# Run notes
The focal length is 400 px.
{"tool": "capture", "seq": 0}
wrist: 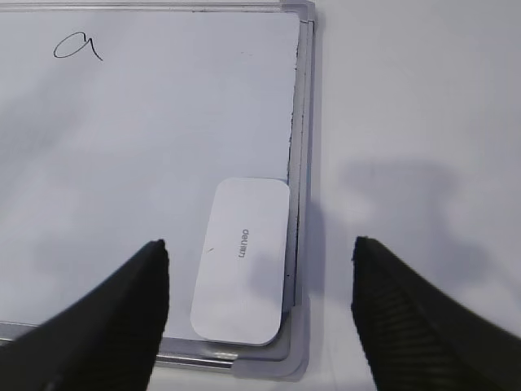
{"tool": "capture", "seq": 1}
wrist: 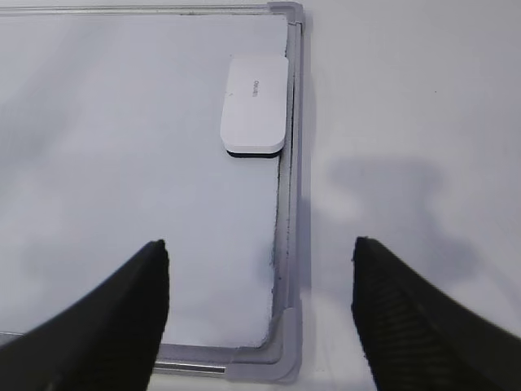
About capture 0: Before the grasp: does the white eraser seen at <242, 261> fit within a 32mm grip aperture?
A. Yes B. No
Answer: B
